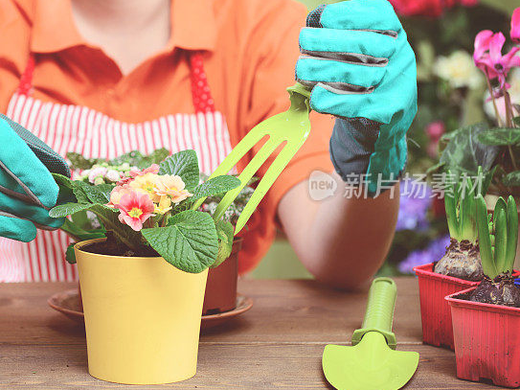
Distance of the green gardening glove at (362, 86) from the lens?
About 93.9 cm from the camera.
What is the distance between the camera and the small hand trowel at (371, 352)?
It's about 92.7 cm away.
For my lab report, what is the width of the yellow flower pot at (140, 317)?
Best guess: 11.9 cm.
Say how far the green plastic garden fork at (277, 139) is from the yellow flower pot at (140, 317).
Estimated: 20.2 cm.
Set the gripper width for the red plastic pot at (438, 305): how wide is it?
Approximately 7.8 cm.
